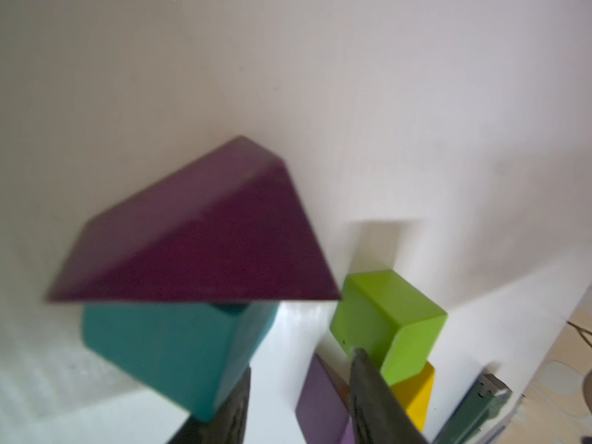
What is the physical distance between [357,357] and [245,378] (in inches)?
1.55

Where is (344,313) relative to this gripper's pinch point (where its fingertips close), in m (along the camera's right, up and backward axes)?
(0.020, 0.012, -0.014)

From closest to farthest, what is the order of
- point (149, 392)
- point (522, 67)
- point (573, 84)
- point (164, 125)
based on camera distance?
point (164, 125) → point (149, 392) → point (522, 67) → point (573, 84)

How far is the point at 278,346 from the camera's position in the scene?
0.351 feet

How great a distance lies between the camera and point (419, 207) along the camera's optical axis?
4.45 inches

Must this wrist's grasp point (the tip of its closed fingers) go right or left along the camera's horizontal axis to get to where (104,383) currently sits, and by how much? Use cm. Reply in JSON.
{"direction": "left", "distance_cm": 6.2}

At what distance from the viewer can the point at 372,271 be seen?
118 mm

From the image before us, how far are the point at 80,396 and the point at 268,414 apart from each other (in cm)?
8.1

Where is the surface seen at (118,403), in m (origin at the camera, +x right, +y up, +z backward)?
(-0.059, -0.056, -0.084)

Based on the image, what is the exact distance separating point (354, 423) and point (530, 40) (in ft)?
0.53

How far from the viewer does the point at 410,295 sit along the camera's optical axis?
0.348ft

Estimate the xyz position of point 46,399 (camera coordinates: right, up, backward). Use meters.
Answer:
(-0.071, -0.047, -0.072)

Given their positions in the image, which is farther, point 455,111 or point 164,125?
point 455,111

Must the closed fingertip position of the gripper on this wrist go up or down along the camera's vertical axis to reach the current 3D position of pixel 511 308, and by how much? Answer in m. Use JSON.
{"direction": "down", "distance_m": 0.029}

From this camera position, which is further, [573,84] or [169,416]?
[573,84]

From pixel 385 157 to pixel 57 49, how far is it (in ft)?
0.30

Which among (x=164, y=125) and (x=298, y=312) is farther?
(x=298, y=312)

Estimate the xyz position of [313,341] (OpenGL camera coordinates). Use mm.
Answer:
(8, -53, -117)

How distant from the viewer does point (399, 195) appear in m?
0.10

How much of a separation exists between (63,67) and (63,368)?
7.3 centimetres

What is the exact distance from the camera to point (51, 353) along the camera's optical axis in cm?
6.8

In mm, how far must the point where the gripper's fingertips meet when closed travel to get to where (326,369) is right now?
30

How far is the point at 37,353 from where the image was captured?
0.07 metres

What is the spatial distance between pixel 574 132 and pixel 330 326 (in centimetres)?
19.5

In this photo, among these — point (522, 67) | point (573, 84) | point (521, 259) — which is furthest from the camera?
point (521, 259)

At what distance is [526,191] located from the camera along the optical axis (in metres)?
0.16

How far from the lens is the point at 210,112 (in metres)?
0.06
